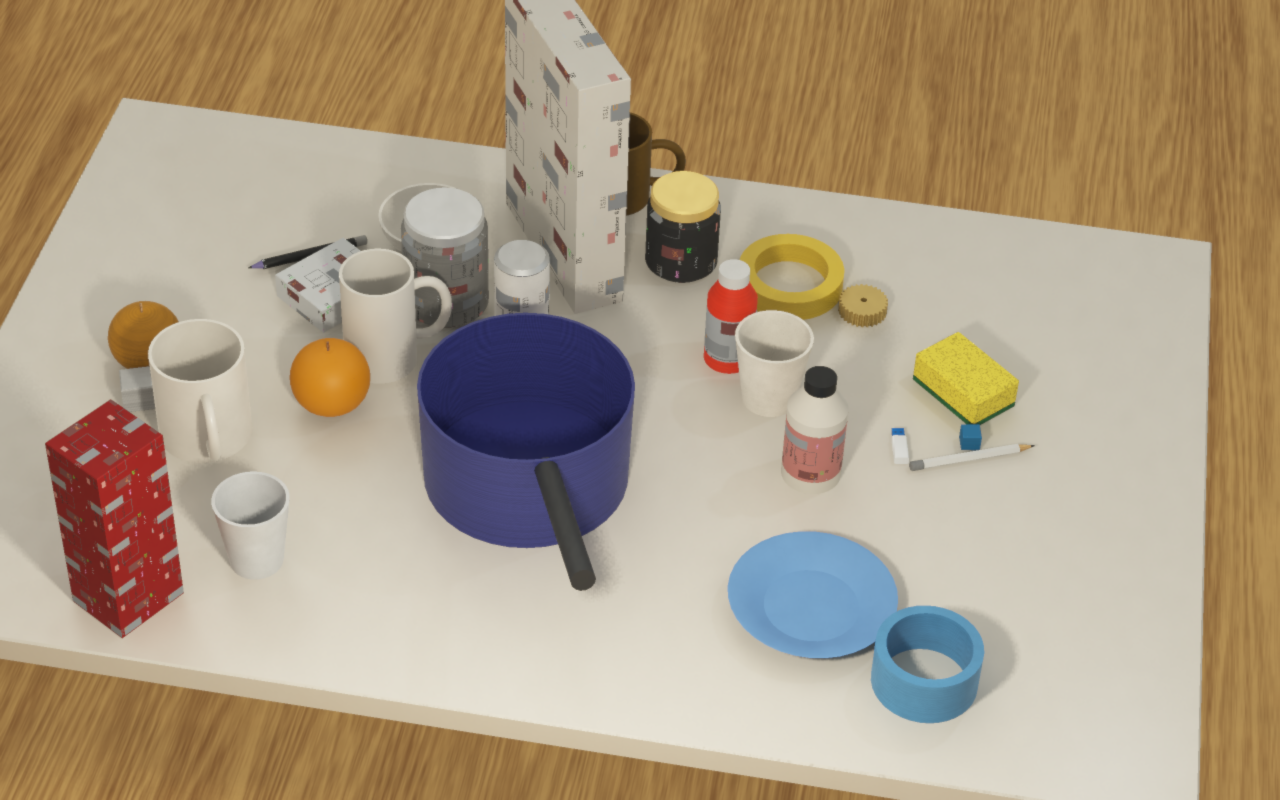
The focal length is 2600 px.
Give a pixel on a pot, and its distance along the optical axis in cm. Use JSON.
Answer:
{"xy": [527, 415], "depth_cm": 252.0}

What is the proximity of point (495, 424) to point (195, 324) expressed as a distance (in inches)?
11.82

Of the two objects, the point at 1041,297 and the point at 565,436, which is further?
the point at 1041,297

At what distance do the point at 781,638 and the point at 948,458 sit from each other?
28.8 cm

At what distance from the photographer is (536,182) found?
2.638 m

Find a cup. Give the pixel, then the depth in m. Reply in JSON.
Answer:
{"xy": [252, 522], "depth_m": 2.377}

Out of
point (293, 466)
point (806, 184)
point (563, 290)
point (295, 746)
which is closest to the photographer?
point (293, 466)

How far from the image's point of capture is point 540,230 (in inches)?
105.04

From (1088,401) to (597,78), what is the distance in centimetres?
58.0

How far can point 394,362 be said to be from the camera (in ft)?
8.327

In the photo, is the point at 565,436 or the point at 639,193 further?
the point at 639,193

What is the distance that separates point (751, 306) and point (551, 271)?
0.247m

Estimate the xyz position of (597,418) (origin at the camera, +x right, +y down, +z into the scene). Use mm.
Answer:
(-41, 18, 2510)

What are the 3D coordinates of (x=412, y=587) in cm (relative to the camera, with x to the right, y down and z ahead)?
(-20.6, 17.0, 235.9)

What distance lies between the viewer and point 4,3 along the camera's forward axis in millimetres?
4182

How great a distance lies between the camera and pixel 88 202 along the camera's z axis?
273.9 centimetres

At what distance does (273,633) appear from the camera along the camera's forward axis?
2.314 m

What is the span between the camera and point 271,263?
2.665 metres

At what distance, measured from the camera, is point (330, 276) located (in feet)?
8.594
